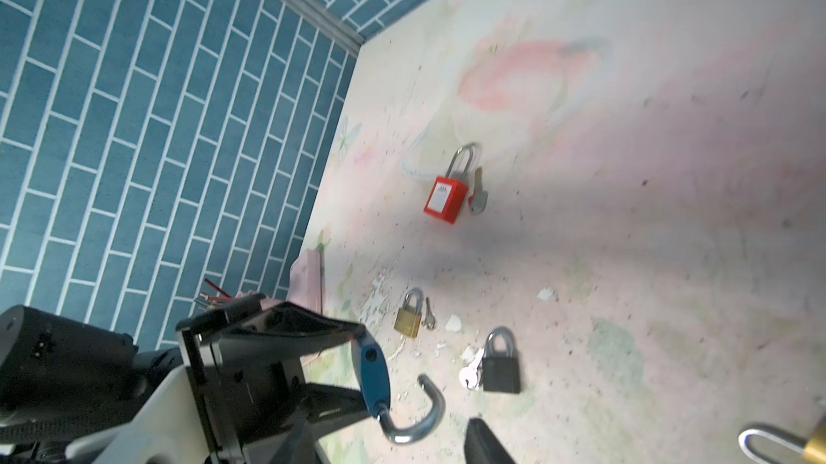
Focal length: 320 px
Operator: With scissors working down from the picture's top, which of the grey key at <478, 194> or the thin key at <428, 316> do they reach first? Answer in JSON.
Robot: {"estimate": "the grey key"}
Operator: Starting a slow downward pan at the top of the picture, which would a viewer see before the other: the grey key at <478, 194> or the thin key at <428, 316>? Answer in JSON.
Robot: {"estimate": "the grey key"}
